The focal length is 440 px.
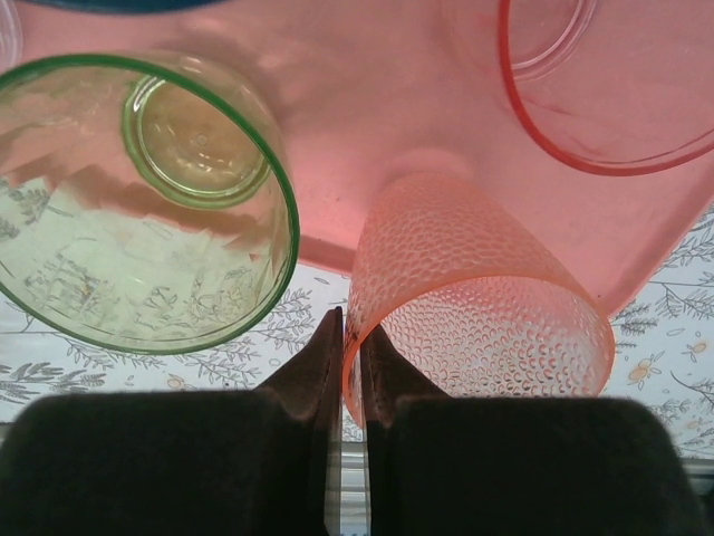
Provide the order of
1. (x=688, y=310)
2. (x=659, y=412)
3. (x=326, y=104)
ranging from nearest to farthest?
(x=326, y=104)
(x=688, y=310)
(x=659, y=412)

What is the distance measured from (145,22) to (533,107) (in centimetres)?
16.3

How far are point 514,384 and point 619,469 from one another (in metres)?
0.128

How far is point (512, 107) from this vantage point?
19.5 centimetres

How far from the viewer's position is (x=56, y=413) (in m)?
0.034

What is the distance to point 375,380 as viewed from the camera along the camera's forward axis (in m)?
0.089

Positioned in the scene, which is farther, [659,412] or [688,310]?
[659,412]

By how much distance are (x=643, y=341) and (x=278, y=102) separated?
272 mm

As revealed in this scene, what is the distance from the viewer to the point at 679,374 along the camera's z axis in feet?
1.015

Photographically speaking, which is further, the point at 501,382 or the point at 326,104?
the point at 326,104

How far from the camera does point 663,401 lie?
1.062 ft

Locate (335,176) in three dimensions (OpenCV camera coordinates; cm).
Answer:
(-1.1, -4.1, 20.3)

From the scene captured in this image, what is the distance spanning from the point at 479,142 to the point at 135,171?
6.05 inches

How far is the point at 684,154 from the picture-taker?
8.51 inches

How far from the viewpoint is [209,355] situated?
0.256 metres

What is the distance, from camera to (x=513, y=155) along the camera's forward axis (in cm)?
20.7

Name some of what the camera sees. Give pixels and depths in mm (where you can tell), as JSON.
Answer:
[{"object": "salmon-pink tray", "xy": [367, 113], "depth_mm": 190}, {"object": "red-rimmed pink glass", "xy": [608, 79]}, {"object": "green glass", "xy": [145, 201]}, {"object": "pink dimpled glass", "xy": [479, 313]}]

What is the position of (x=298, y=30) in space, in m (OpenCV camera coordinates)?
(-0.024, -0.092, 0.171)
